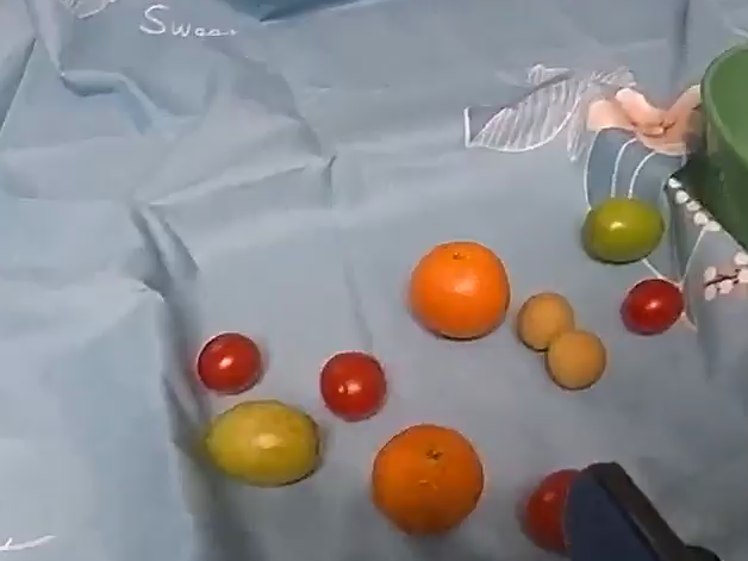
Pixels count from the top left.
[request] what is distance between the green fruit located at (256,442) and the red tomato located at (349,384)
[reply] about 5.0 centimetres
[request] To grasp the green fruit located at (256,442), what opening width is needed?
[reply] about 4.5 centimetres
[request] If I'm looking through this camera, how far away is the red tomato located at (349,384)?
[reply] about 30.2 centimetres
